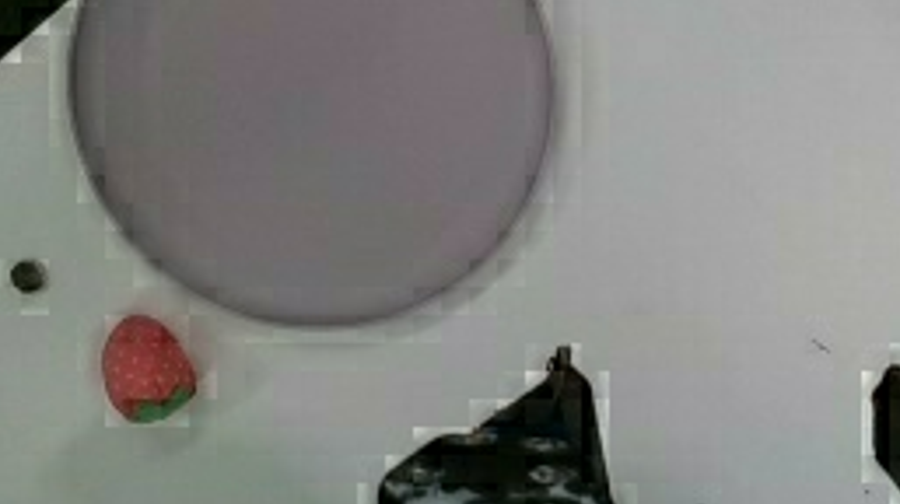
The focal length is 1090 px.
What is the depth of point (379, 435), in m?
0.514
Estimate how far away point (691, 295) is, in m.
0.520
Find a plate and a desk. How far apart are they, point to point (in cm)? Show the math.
Plate: at (309, 78), depth ≈ 49.5 cm
Desk: at (852, 127), depth ≈ 52.2 cm
Difference across the image ≈ 25.4 cm
Depth difference = 52.2 - 49.5 = 2.7 cm
Straight-line distance = √(difference across the image² + depth difference²) = √(25.4² + 2.7²) = 25.5 cm
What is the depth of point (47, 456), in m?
0.506
